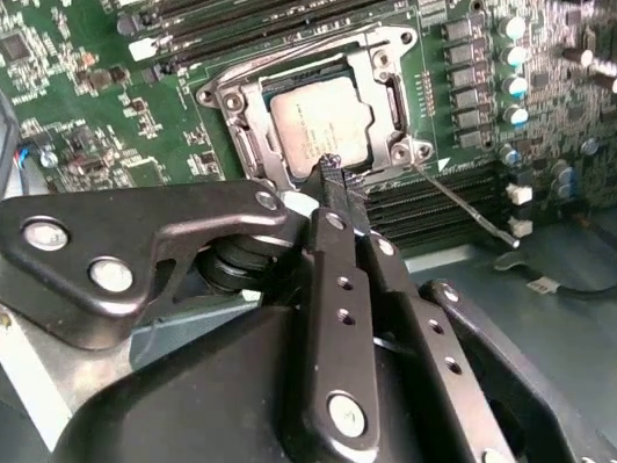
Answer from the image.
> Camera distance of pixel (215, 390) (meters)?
0.065m, roughly.
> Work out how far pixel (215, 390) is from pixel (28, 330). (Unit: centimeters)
~3.0cm
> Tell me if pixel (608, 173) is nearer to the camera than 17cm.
nope
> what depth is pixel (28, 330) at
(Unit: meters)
That's 0.067m.
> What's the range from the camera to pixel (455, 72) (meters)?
It's about 0.205m away.
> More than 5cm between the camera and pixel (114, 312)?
yep
